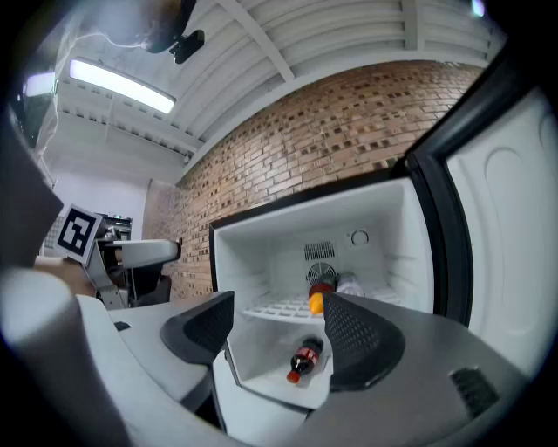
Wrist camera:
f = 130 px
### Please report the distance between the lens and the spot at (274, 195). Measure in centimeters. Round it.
approximately 84 centimeters

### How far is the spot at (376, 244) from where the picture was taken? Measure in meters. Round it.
approximately 0.31 meters

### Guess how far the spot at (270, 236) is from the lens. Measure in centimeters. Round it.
approximately 41 centimeters

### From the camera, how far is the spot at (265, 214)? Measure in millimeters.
approximately 237 millimeters

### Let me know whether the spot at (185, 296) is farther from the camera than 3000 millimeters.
no

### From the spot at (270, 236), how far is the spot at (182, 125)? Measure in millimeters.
approximately 2210 millimeters

